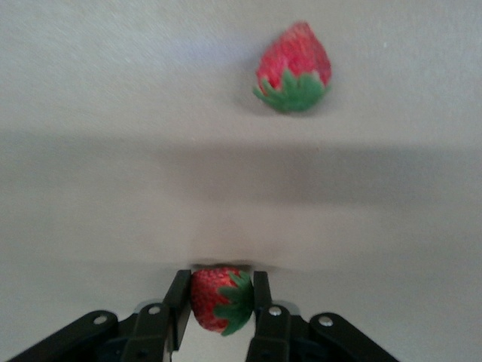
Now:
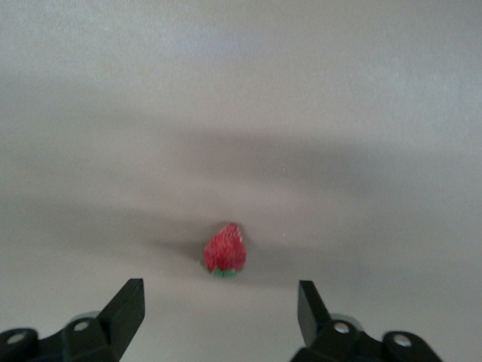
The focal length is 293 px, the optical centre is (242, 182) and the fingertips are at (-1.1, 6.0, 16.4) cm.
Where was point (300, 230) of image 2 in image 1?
[410, 32]
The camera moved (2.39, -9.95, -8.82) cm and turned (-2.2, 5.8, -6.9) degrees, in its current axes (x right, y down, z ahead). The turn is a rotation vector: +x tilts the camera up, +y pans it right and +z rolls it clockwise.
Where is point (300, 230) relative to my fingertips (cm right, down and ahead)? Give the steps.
Match in image 1: (410, 32)
Lens distortion: small
Corrected for the turn = (410, 32) rotated by (2.2, -5.8, 6.9) degrees = (392, 45)
Parallax in y = 45 - 230 = -185 px
Pixels from centre = 45 - 182 = -137 px
Depth = (focal length * move down - pixels from centre * move ahead) / parallax = (293 * (-9.95) - (-137) * (-8.82)) / (-185) = (-2915.35 - 1208.34) / (-185) = -4123.69 / (-185) = 22.3 cm
Right of the camera = (x - centre x) * depth / focal length = (300 - 242) * 22.3 / 293 = 4.4 cm
Down from the camera = (y - centre y) * depth / focal length = (230 - 182) * 22.3 / 293 = 3.7 cm
From the fingertips = (right, down, depth) - fingertips = (4.4, 3.7, 22.3) - (-1.1, 6.0, 16.4) = (5.5, -2.3, 5.9) cm
Is that point where the fingertips would close? no
